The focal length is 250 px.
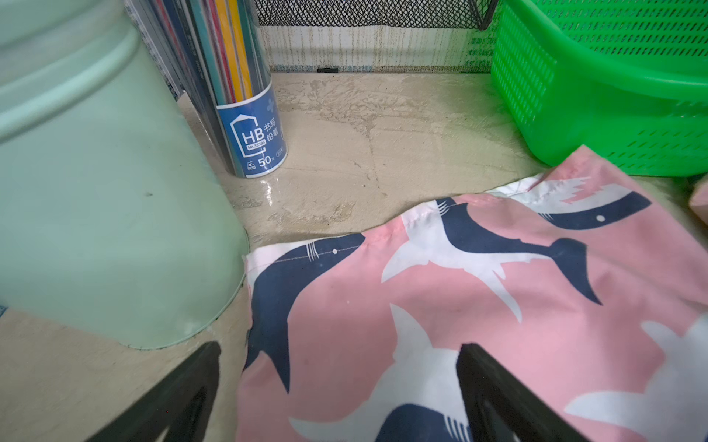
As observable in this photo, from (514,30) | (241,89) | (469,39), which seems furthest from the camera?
(469,39)

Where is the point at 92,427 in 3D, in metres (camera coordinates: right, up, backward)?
(-0.137, -0.108, -0.133)

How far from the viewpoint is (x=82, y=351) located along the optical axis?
6.10 inches

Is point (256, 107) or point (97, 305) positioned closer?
point (97, 305)

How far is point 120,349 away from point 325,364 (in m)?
0.130

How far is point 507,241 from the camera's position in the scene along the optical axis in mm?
188

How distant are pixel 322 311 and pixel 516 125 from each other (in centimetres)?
27.8

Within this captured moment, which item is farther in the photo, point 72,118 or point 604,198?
point 604,198

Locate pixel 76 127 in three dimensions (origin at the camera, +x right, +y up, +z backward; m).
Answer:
(-0.083, 0.025, -0.076)

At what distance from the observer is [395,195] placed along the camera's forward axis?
0.222 meters

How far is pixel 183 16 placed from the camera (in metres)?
0.150

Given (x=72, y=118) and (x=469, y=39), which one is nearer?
(x=72, y=118)

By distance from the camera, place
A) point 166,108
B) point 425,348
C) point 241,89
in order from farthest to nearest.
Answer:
1. point 241,89
2. point 425,348
3. point 166,108

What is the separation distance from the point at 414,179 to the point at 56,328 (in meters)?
0.284

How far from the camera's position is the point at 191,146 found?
0.126 metres

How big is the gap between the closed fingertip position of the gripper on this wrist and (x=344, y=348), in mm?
62

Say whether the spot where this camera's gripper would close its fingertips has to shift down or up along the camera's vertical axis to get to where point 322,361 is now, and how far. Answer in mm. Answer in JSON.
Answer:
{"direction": "down", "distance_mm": 31}

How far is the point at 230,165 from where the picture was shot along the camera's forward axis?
233mm

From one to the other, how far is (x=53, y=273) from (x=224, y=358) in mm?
91

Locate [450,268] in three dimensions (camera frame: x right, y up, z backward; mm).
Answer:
(76, -36, -179)

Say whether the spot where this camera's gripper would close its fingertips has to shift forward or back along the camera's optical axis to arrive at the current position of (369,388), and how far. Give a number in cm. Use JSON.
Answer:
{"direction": "forward", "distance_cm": 4.5}

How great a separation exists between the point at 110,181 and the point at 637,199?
0.318 m

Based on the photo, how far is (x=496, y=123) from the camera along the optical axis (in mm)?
278

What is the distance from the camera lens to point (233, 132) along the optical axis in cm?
20.7

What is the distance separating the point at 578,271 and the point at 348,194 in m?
0.174

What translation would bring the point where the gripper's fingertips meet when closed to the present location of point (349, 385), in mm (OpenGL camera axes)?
(2, -40, -46)

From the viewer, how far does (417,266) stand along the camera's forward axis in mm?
181
